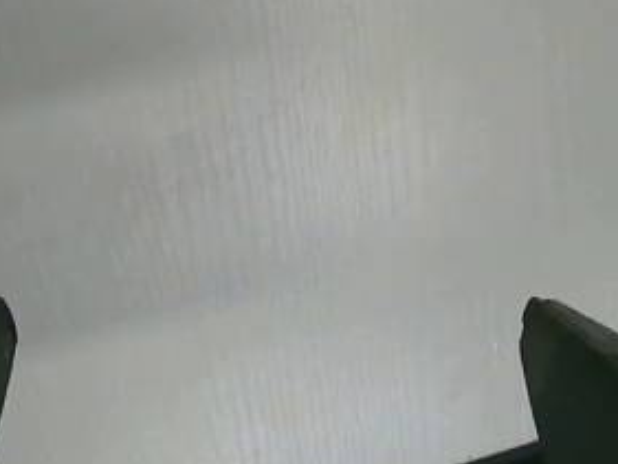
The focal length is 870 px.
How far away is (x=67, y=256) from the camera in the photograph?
0.231 m

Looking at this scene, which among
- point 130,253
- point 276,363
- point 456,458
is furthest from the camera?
point 456,458

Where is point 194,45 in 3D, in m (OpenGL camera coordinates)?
(-0.029, 0.048, -0.219)

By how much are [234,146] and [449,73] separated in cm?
6.4

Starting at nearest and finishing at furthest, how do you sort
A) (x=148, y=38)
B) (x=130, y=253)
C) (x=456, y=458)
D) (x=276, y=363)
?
(x=148, y=38) → (x=130, y=253) → (x=276, y=363) → (x=456, y=458)

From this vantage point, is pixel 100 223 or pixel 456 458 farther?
pixel 456 458

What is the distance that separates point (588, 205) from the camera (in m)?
0.277

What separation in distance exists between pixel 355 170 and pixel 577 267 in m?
0.088

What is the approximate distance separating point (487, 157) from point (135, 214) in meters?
0.105

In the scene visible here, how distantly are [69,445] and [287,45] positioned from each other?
13.3 centimetres

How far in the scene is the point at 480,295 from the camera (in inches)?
10.95

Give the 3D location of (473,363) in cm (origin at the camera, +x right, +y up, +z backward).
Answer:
(5.4, -4.4, -28.8)

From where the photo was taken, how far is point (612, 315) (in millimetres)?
298

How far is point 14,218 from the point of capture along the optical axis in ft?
0.730

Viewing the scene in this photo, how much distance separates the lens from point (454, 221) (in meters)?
0.264

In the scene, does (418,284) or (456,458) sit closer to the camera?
(418,284)

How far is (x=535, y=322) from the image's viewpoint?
0.145m

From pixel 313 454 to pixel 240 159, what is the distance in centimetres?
10.6

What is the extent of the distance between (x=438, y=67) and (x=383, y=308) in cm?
7.6

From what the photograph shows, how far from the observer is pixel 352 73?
23.5cm

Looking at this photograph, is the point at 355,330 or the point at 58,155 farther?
the point at 355,330

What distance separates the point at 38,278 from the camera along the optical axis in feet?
0.759

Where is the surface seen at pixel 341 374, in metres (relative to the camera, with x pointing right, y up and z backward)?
(0.010, -0.045, -0.274)
